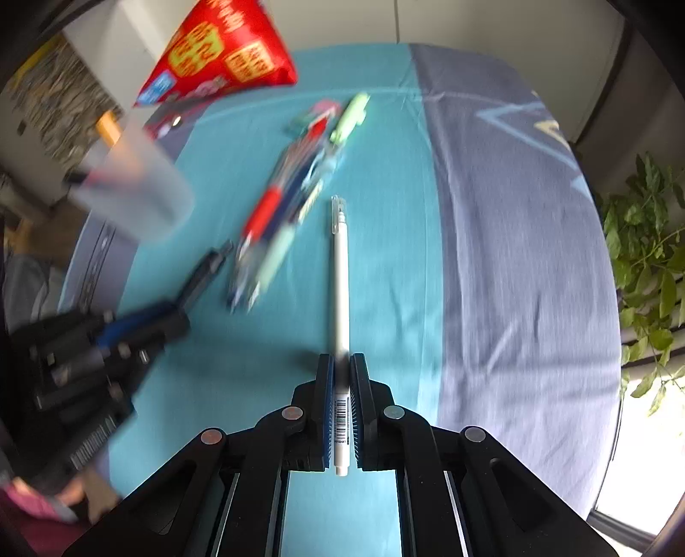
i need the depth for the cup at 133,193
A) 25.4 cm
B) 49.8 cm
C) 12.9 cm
C
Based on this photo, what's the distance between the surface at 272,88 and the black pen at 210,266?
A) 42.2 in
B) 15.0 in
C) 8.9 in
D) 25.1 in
C
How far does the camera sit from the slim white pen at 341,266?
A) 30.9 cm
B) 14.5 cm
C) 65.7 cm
B
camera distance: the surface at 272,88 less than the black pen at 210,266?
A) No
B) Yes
A
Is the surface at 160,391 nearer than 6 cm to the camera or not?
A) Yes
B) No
B
